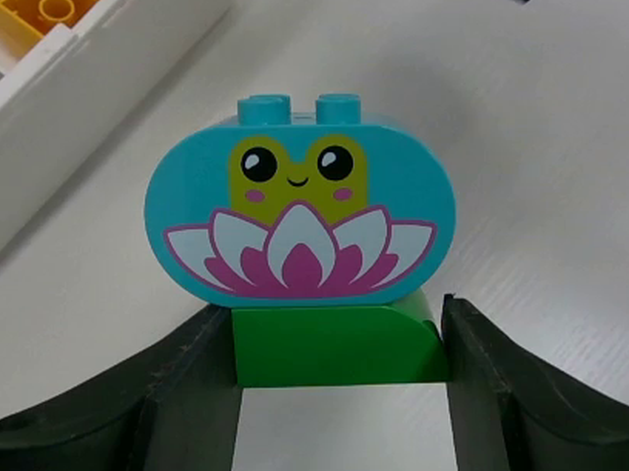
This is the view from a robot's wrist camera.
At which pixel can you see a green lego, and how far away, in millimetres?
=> column 332, row 345, 130 mm
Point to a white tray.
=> column 82, row 74
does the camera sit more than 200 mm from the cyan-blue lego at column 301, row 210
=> no
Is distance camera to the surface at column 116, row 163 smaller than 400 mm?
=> yes
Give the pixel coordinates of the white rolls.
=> The camera can't see the white rolls from here.
